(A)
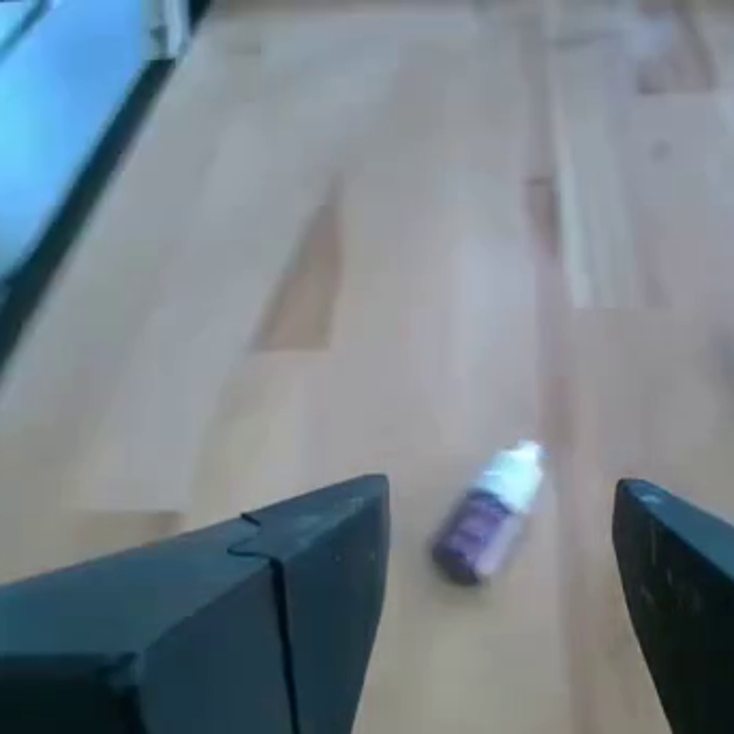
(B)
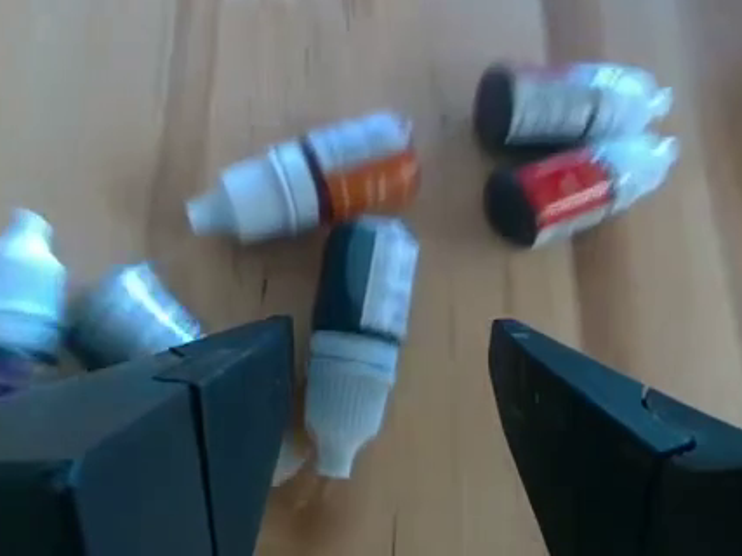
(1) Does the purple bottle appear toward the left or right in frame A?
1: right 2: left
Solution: 1: right
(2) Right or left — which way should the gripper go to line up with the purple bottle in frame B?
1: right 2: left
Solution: 2: left
